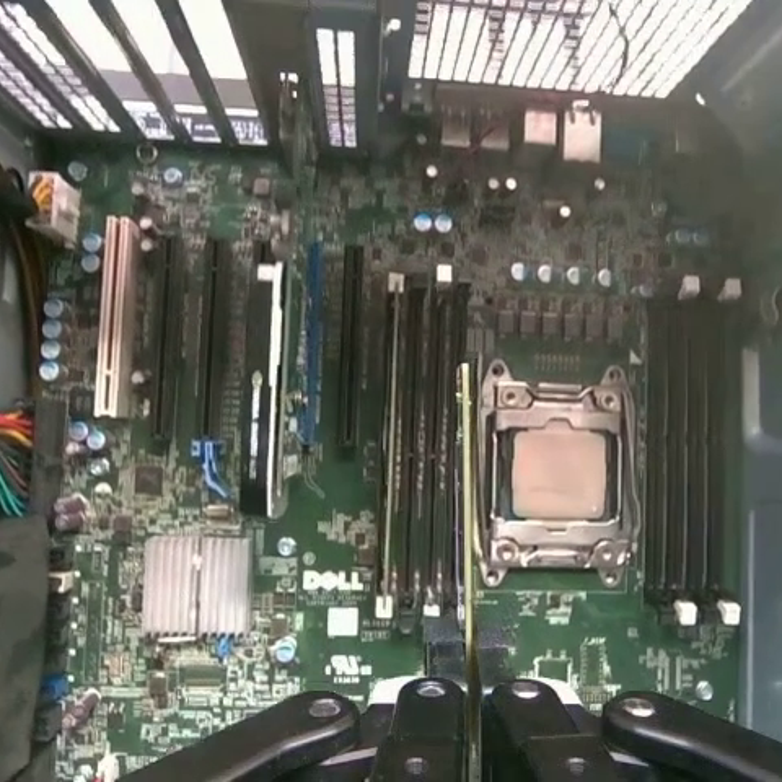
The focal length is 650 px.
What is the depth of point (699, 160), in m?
0.300
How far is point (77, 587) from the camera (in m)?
0.279
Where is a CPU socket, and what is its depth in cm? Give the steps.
Pixel: (554, 471)
Opposite edges: (553, 567), (556, 382)
Size in the image = sqrt((556 - 553)^2 + (567 - 382)^2) = 185 px
True size ≈ 8.4 cm
Distance from the camera = focal length * true size / size in the image = 650 * 8.4 / 185 = 29.5 cm
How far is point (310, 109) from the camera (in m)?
0.247
